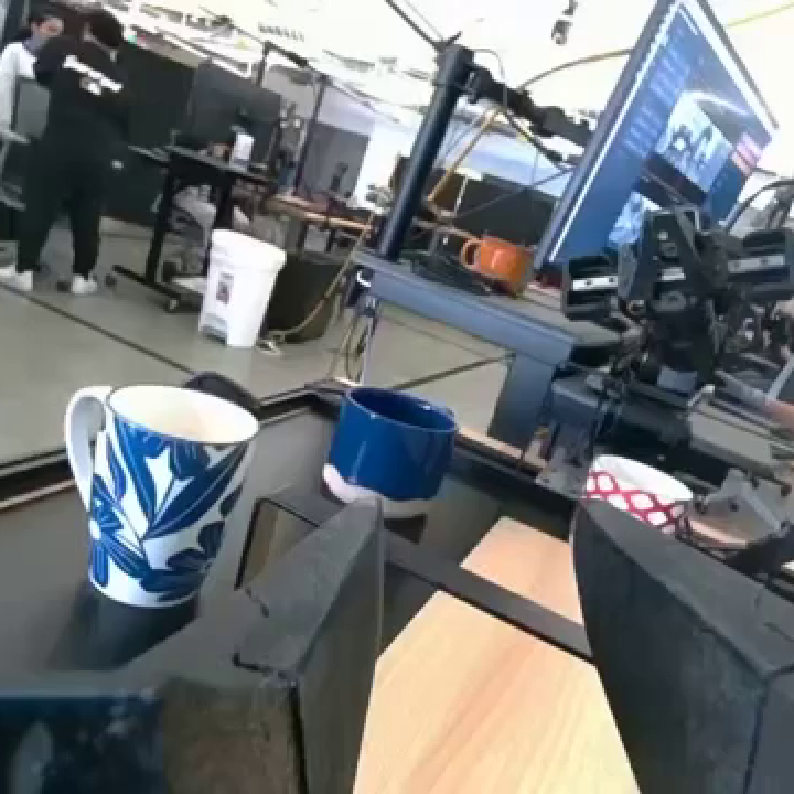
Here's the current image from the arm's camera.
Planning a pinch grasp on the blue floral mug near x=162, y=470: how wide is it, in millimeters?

around 85 mm

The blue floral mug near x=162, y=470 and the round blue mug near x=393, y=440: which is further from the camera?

the round blue mug

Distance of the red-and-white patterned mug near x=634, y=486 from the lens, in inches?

around 21.9 in

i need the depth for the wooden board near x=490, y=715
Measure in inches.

around 12.9 in

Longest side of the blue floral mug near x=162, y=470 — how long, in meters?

around 0.123 m

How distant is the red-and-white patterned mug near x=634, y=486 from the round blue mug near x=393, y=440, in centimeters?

around 19.3 cm

